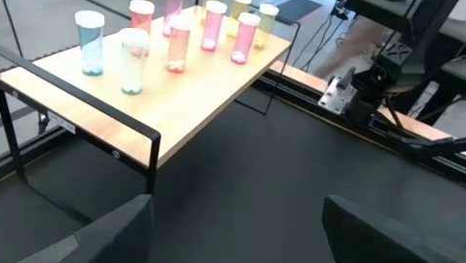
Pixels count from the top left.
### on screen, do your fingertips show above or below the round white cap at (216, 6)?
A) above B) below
B

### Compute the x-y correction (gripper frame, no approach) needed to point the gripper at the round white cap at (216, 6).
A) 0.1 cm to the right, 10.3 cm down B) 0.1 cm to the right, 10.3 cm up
B

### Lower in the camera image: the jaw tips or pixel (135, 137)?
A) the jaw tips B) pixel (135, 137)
A

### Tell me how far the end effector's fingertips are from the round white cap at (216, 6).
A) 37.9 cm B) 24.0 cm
A

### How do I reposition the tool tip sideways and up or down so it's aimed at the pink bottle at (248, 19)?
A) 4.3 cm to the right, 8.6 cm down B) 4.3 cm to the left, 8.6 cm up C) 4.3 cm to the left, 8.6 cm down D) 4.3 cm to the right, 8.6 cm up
D

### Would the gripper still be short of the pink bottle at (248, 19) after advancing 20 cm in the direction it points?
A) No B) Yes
B

